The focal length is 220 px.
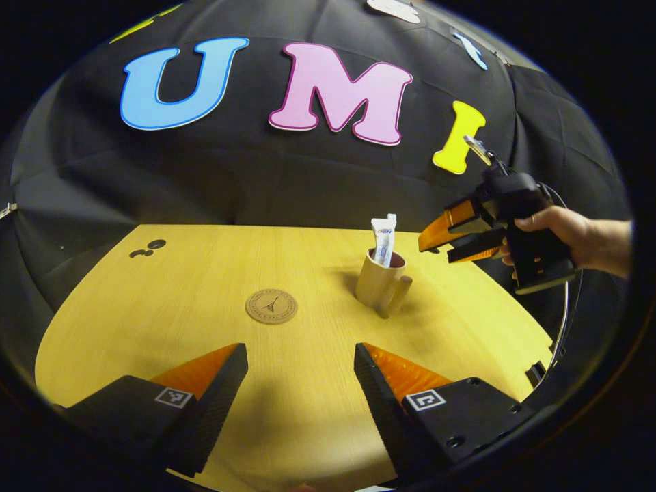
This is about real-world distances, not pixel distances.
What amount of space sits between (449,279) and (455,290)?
0.051 m

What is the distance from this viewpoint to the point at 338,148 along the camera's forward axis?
1.701 feet

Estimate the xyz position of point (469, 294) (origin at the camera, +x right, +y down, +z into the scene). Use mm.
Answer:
(368, 137, 467)

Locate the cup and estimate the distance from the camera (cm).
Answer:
(378, 281), 37.2 cm

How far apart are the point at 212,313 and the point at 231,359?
24.1 cm

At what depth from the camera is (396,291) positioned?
1.145ft

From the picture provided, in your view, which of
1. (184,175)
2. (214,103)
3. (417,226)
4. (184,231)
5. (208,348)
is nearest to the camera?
(208,348)

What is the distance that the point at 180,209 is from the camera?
0.510 m

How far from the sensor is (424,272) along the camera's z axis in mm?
532

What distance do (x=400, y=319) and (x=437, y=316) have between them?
9.0 centimetres

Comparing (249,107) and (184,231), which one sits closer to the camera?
(249,107)

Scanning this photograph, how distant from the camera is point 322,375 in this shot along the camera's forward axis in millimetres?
248

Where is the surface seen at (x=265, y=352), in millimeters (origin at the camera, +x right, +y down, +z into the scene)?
(-85, 171, 266)

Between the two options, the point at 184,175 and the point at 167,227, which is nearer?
the point at 184,175

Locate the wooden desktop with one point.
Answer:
(154,320)

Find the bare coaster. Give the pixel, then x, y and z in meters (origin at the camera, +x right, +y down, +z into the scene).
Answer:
[271, 305], at (-0.096, 0.117, 0.357)

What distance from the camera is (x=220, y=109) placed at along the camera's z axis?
365mm

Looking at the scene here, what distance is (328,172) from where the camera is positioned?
55.8 cm

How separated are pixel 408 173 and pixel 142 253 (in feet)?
2.563

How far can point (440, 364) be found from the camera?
0.275 meters
